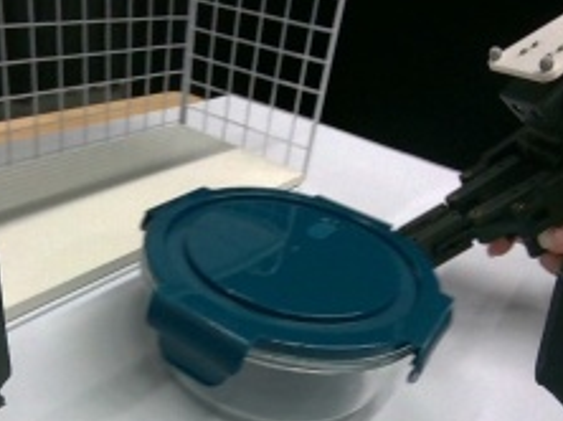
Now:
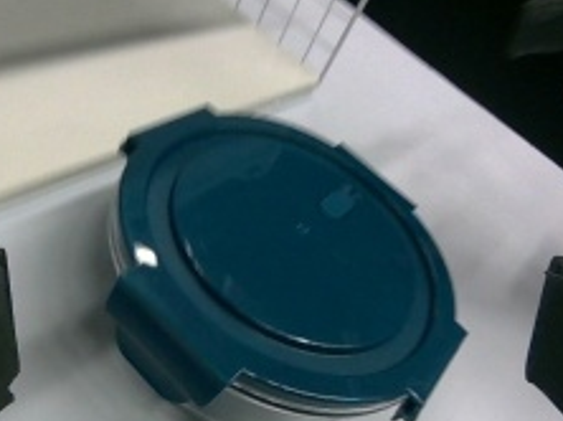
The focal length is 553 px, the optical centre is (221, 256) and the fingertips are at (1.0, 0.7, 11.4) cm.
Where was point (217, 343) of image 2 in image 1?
[236, 323]
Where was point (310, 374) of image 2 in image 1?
[321, 334]
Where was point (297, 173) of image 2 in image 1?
[284, 216]
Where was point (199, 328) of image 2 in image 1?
[221, 314]
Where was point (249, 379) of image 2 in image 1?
[269, 344]
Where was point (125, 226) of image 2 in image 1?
[153, 266]
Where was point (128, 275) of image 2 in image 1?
[160, 290]
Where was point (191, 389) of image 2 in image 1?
[224, 360]
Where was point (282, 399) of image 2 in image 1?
[303, 359]
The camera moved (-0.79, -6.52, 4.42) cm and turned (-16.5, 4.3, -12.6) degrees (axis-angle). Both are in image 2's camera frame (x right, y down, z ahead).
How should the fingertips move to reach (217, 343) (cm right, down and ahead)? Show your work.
Match in image 1: (236, 323)
Lens distortion: small
Corrected for the turn = (236, 323) rotated by (16.5, -4.3, 12.6) degrees = (197, 161)
Parallax in y = 161 - 343 = -182 px
Pixels from centre = 161 - 256 = -95 px
Depth = (focal length × move down - pixels from centre × move ahead) / parallax = (553 × (-6.52) - (-95) × 4.42) / (-182) = (-3605.56 - (-419.9)) / (-182) = -3185.66 / (-182) = 17.5 cm
Right of the camera = (x - centre x) × depth / focal length = (217 - 221) × 17.5 / 553 = -0.1 cm
Down from the camera = (y - centre y) × depth / focal length = (343 - 256) × 17.5 / 553 = 2.8 cm
From the fingertips = (right, down, depth) - fingertips = (-0.1, 2.8, 17.5) - (1.0, 0.7, 11.4) = (-1.1, 2.1, 6.1) cm
Between the fingers? no
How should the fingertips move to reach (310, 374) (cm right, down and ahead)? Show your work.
Match in image 1: (321, 334)
Lens distortion: small
Corrected for the turn = (321, 334) rotated by (16.5, -4.3, 12.6) degrees = (277, 190)
Parallax in y = 190 - 374 = -184 px
Pixels from centre = 190 - 256 = -66 px
Depth = (focal length × move down - pixels from centre × move ahead) / parallax = (553 × (-6.52) - (-66) × 4.42) / (-184) = (-3605.56 - (-291.72)) / (-184) = -3313.84 / (-184) = 18.0 cm
Right of the camera = (x - centre x) × depth / focal length = (310 - 221) × 18.0 / 553 = 2.9 cm
Down from the camera = (y - centre y) × depth / focal length = (374 - 256) × 18.0 / 553 = 3.8 cm
From the fingertips = (right, down, depth) - fingertips = (2.9, 3.8, 18.0) - (1.0, 0.7, 11.4) = (1.9, 3.1, 6.6) cm
Between the fingers? no
